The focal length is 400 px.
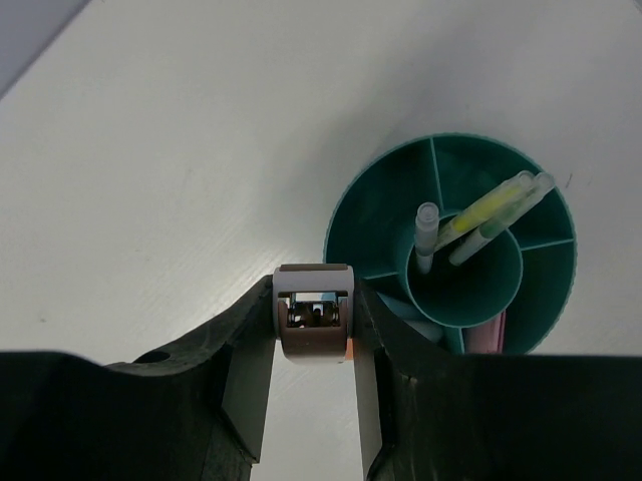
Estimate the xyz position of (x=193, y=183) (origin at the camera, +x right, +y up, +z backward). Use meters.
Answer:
(-0.112, 0.044, -0.321)

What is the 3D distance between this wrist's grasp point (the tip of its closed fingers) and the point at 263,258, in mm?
185

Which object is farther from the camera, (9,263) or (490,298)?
(9,263)

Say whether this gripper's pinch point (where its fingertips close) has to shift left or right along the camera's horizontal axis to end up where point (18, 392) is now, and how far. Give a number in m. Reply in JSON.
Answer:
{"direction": "left", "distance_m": 0.020}

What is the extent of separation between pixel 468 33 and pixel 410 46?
47 mm

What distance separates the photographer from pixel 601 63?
30.9 centimetres

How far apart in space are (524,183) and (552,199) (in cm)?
8.5

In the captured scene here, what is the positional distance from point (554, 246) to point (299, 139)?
198 millimetres

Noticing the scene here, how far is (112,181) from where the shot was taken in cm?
32.2

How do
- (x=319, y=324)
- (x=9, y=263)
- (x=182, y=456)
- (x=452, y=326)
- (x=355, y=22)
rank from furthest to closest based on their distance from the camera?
(x=9, y=263) > (x=355, y=22) > (x=452, y=326) > (x=319, y=324) > (x=182, y=456)

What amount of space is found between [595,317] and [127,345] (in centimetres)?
39.9

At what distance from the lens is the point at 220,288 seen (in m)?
0.330

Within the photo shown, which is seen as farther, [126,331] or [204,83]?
[126,331]

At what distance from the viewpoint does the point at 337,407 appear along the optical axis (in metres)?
0.339

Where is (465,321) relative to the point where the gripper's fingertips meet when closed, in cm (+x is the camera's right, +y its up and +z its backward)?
(7.9, -2.6, -6.3)

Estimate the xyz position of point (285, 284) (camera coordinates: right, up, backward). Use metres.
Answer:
(-0.015, -0.016, -0.137)

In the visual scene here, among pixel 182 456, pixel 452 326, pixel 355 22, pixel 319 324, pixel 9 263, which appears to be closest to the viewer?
pixel 182 456

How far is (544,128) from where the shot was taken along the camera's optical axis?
12.39 inches

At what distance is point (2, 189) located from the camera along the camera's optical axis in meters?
0.323

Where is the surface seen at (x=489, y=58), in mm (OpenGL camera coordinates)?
(126, 142, -309)

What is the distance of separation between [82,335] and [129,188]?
0.134 m

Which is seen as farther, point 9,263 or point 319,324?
point 9,263

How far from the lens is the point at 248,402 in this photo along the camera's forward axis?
0.103 meters

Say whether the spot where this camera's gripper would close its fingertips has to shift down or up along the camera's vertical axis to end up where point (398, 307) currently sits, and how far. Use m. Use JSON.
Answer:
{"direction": "down", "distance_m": 0.022}

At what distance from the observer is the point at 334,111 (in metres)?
0.315

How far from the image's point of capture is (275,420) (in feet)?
1.120

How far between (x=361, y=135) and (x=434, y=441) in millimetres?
288
